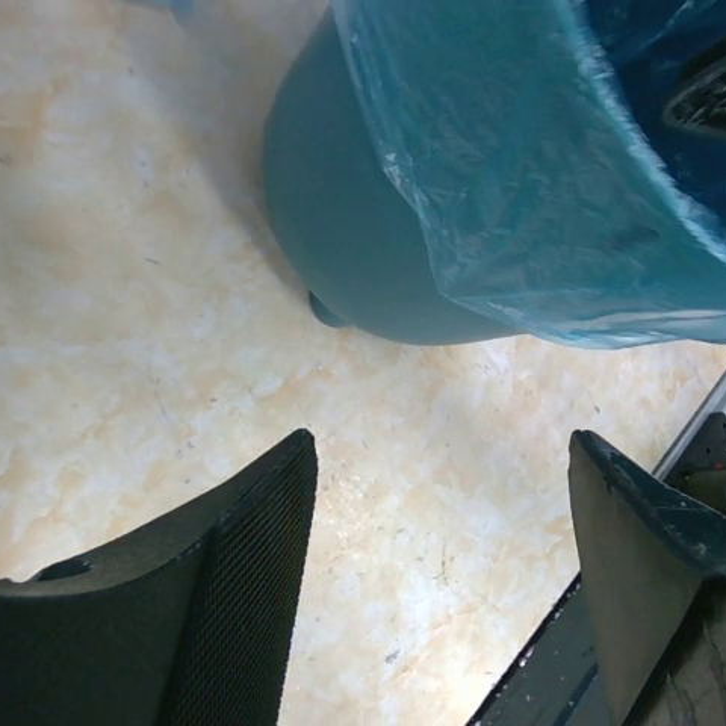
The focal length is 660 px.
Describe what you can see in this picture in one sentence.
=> Two dark gripper fingers are open above a cream and tan marbled floor, with a teal bin lined with a translucent bag standing at the upper right.
Advance the TCP 100 mm along its approach direction: would it remain short of the round dark-teal plastic bin located at 350,227? (Y/N)
=> Y
How far do the fingertips need to slide left or right to match up with the round dark-teal plastic bin located at 350,227? Measure in millimetres. Number only. Use signs: + is right.
=> -45
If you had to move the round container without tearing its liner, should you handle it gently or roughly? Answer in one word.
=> Gently
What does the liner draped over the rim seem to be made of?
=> Thin plastic film
